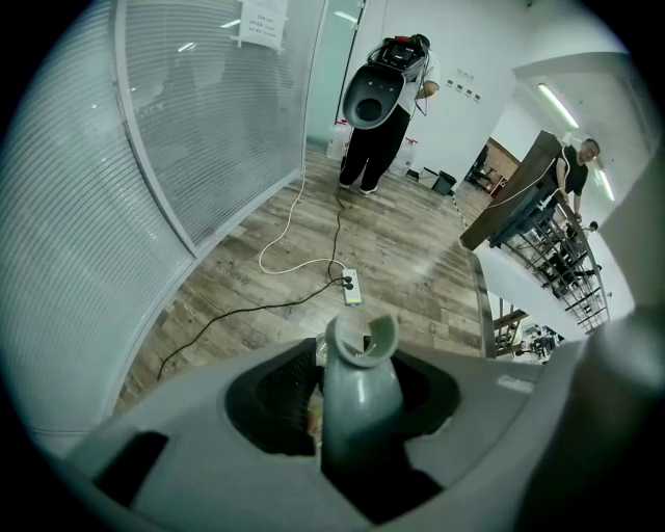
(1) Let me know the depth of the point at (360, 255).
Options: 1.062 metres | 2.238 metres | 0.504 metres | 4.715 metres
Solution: 1.062 metres
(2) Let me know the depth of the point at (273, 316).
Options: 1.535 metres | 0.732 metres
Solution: 0.732 metres
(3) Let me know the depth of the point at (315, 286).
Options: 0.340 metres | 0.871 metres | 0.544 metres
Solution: 0.871 metres
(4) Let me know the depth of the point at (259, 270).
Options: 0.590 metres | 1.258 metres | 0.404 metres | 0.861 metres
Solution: 0.861 metres
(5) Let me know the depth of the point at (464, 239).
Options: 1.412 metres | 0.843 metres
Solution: 1.412 metres
